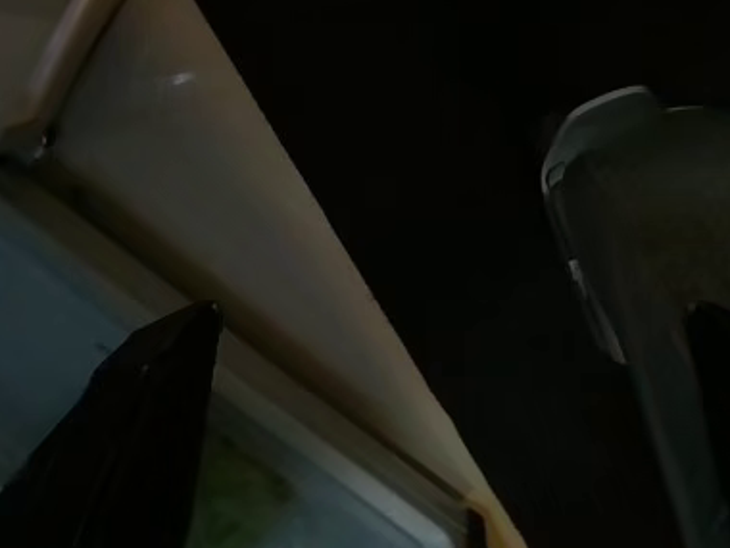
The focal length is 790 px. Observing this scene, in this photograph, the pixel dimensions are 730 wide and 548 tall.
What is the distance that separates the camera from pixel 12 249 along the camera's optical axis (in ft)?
1.894

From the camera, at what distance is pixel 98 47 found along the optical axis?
62.3cm

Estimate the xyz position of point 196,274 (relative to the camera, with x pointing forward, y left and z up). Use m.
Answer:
(0.666, 0.139, 0.001)

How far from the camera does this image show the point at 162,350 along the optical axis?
0.308 ft

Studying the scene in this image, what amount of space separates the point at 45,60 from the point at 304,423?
33.5 centimetres

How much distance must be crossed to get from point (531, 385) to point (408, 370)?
114mm

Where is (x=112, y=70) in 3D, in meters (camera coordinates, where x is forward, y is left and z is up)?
(0.628, 0.201, 0.164)

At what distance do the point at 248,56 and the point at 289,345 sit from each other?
0.243 meters

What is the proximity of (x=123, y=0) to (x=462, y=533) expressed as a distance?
0.506 m

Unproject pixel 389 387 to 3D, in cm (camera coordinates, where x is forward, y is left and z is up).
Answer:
(68.5, -2.3, -9.7)

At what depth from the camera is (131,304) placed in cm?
59.7

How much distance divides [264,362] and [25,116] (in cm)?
26.9

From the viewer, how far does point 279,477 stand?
0.614 metres

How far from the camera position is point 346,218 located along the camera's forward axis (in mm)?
672

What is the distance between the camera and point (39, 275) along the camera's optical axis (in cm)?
57.8

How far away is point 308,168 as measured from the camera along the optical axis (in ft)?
2.144

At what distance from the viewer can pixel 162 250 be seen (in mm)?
664

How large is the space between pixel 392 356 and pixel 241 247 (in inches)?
6.29
